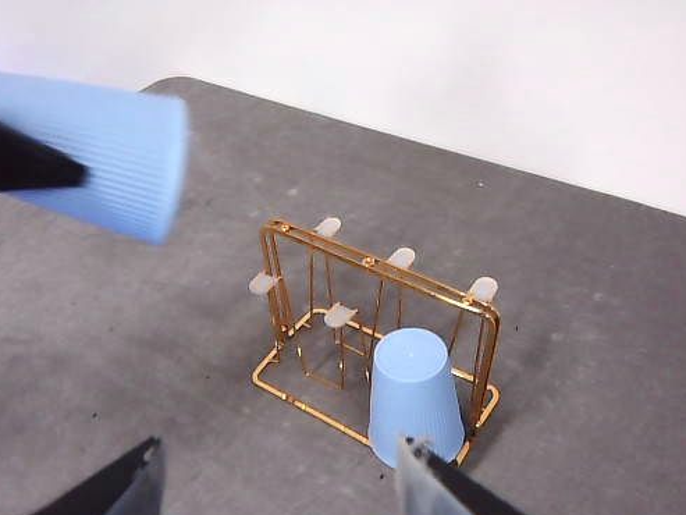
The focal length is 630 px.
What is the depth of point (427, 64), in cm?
86.0
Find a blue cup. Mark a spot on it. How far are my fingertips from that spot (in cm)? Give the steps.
Where the fingertips would meet: at (290, 453), depth ≈ 13.4 cm
Blue cup: at (413, 402), depth ≈ 47.0 cm
Forward = object depth − fingertip depth = 47.0 − 13.4 = 33.6 cm
Right of the fingertips ≈ 9.3 cm
Down from the fingertips ≈ 2.7 cm
Straight-line distance = √(forward² + right² + down²) = √(33.6² + 9.3² + 2.7²) = 35.0 cm
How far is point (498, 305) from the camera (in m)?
0.699
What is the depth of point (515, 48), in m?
0.778
